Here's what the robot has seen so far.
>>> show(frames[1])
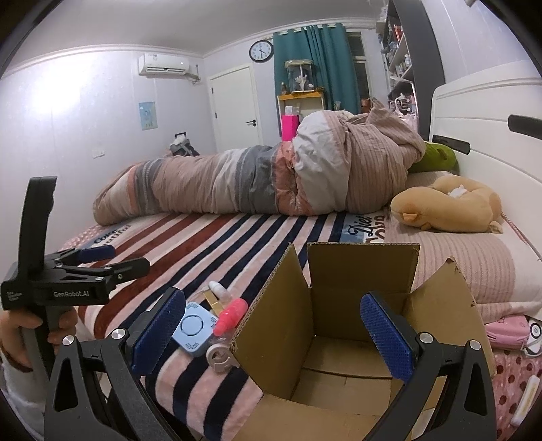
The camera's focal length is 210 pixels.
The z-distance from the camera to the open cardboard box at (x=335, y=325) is 27 cm.
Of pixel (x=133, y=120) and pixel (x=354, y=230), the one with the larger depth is pixel (x=133, y=120).
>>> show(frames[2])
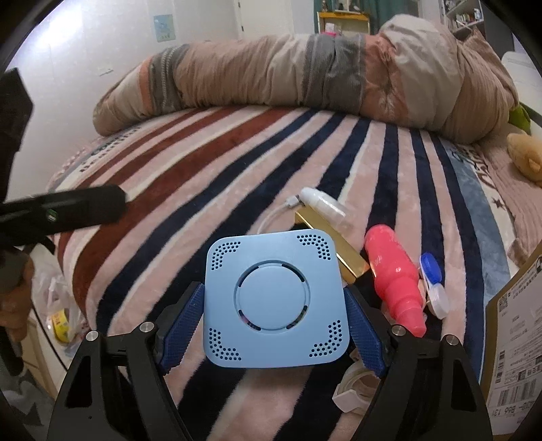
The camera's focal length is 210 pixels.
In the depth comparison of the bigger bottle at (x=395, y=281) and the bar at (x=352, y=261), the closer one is the bigger bottle.
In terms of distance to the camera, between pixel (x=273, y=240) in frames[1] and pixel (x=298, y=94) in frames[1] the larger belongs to pixel (x=298, y=94) in frames[1].
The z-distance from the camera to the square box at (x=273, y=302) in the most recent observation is 10 cm.
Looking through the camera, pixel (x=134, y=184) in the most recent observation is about 29 cm away.
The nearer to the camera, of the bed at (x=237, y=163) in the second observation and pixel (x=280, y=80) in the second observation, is the bed at (x=237, y=163) in the second observation.
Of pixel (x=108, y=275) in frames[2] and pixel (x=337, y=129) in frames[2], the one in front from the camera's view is pixel (x=108, y=275) in frames[2].
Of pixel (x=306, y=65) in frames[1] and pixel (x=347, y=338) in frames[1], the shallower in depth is pixel (x=347, y=338) in frames[1].
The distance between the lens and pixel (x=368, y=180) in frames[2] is 25 cm.
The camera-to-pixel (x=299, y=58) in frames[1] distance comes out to 216 cm.
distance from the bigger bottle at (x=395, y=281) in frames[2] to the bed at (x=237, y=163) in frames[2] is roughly 27 cm
